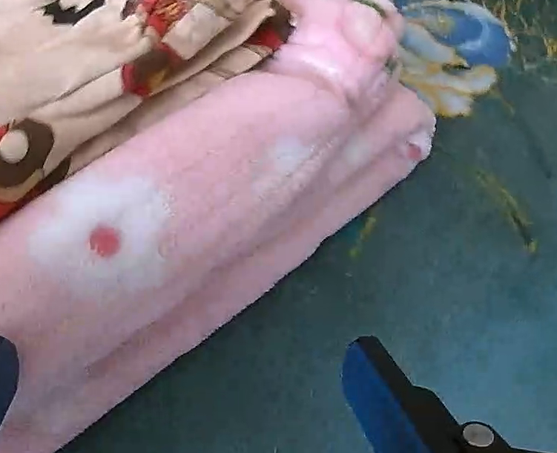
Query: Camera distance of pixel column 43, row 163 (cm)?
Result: Approximately 10.5 centimetres.
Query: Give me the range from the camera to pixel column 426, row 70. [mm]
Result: Approximately 243 millimetres.
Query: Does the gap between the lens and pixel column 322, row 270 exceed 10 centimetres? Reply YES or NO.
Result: YES.
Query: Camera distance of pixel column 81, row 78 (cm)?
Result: Approximately 11.5 centimetres.
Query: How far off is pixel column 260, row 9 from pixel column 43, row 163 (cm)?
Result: Approximately 8.8 centimetres.
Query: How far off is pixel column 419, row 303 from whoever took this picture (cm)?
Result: Approximately 16.8 centimetres.
